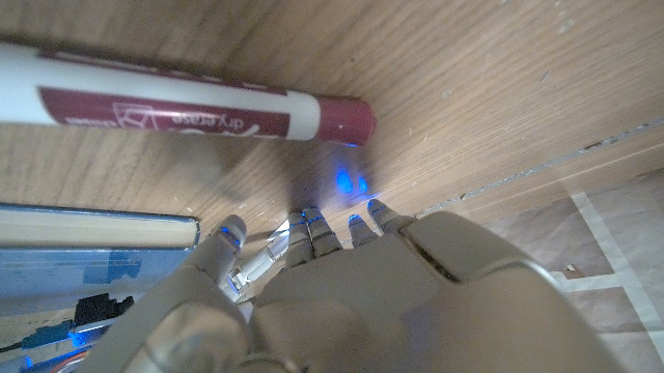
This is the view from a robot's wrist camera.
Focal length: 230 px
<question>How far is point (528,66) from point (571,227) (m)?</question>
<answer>About 0.457 m, straight-line.</answer>
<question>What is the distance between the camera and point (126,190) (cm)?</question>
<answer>10.5 cm.</answer>
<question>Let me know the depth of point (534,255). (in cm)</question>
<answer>Around 41.5 cm.</answer>
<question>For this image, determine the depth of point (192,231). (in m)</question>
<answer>Roughly 0.144 m from the viewpoint.</answer>
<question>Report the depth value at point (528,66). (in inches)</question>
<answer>The depth is 3.8 in.</answer>
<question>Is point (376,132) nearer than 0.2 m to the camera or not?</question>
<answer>Yes</answer>
